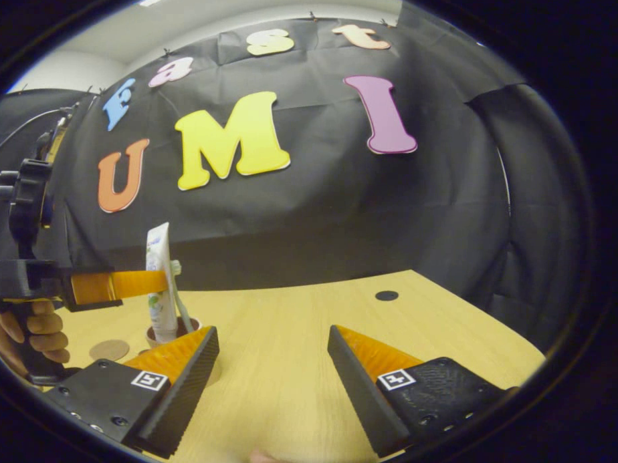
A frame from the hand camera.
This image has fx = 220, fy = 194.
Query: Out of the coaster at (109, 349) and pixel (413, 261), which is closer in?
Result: The coaster at (109, 349), it seems.
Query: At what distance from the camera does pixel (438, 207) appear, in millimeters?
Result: I'd estimate 505 mm.
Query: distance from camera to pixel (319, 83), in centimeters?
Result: I'd say 52.0 cm.
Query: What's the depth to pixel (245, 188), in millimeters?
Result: That's 542 mm.
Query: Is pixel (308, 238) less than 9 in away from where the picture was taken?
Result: No.
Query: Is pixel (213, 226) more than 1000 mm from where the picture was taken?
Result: No.
